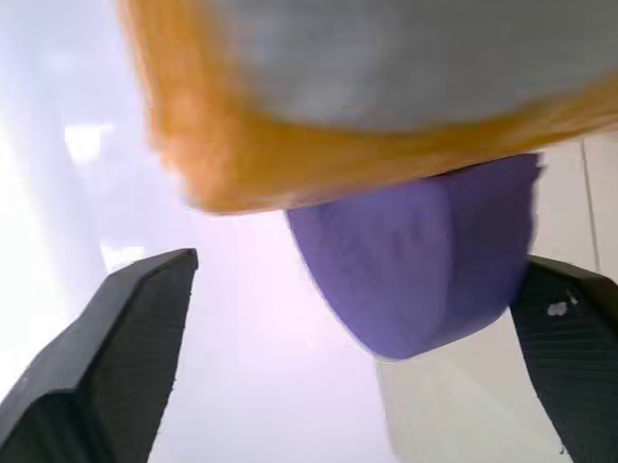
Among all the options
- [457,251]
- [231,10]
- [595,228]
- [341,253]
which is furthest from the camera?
[595,228]

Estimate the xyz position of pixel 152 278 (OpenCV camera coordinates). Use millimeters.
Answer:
(-28, 9, 76)

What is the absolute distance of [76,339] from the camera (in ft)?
0.21

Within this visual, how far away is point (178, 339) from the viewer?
8.8 cm

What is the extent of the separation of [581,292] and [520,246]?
0.01 metres

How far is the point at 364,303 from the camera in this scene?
0.344 feet

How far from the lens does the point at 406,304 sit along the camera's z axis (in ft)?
0.28

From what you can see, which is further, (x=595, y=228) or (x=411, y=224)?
(x=595, y=228)

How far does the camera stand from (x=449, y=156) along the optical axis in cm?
6.3

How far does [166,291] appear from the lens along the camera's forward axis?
8.3 centimetres

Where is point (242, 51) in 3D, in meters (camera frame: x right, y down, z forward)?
(-0.008, -0.023, 0.054)

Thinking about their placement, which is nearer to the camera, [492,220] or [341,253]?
[492,220]

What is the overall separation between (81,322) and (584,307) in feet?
0.27

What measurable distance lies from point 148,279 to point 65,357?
1.9 centimetres

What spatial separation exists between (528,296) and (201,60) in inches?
2.86

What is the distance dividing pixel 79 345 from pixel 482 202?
67 millimetres

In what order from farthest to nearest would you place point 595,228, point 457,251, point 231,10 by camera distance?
point 595,228
point 457,251
point 231,10

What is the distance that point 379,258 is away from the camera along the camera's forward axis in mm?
89

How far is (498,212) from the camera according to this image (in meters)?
0.07

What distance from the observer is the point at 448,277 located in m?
0.07

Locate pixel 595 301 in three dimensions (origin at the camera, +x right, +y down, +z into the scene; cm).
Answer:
(4.7, 1.1, 6.9)
